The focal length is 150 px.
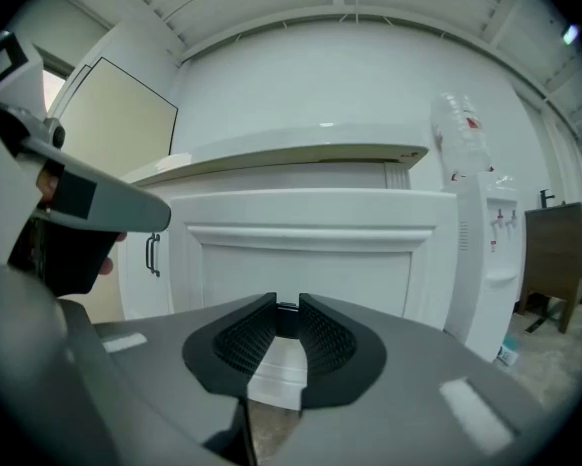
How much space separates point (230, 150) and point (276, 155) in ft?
0.31

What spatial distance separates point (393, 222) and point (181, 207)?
0.21 m

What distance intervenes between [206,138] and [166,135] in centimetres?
48.6

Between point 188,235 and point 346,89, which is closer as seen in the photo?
point 188,235

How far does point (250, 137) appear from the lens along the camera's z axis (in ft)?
0.83

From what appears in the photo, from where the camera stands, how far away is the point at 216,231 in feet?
0.44

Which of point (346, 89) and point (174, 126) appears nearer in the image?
point (346, 89)

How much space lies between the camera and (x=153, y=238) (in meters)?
0.35

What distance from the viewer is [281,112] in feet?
2.57

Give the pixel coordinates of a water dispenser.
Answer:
(476, 239)

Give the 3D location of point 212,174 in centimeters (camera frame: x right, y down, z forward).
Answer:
(-19.2, -14.1, 32.9)

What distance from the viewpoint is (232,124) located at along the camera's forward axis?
865 millimetres

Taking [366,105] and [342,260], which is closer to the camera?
[342,260]

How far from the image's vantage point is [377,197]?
0.11 m

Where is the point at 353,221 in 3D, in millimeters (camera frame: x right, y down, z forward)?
(51, -9, 117)

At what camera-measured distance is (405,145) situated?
0.19m

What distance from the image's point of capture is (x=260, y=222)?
12.8 centimetres

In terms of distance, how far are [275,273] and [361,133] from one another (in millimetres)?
248
